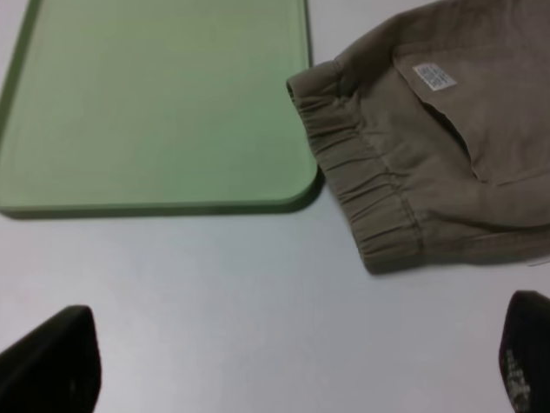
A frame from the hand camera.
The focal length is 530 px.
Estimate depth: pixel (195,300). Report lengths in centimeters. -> 36.4 centimeters
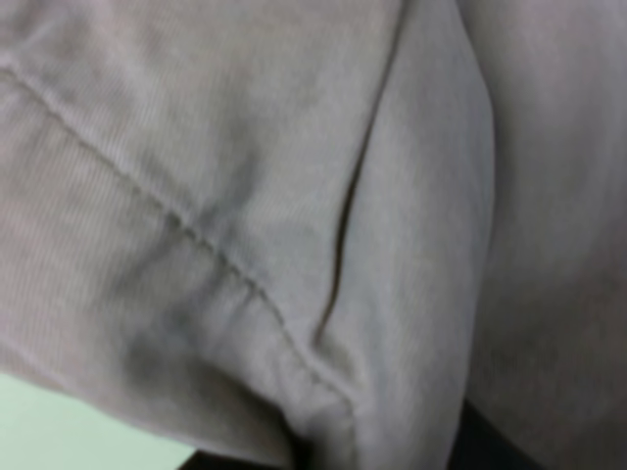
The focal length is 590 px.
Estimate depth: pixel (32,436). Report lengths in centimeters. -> 24.4 centimeters
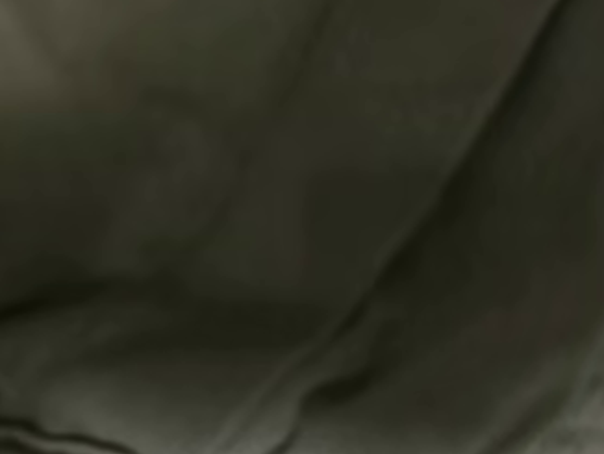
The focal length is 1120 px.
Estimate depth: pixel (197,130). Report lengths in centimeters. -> 11.9 centimeters
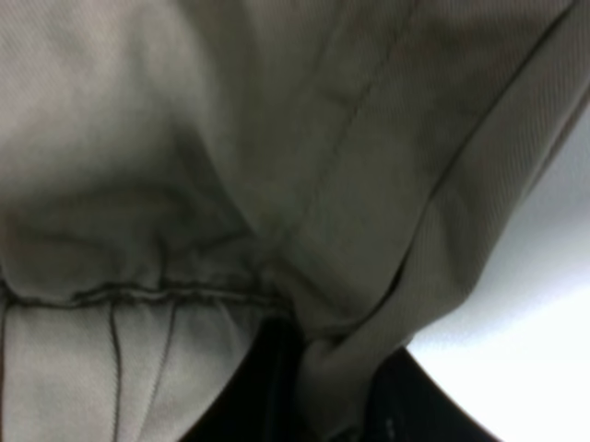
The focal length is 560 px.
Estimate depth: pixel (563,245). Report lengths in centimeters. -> 11.7 centimeters
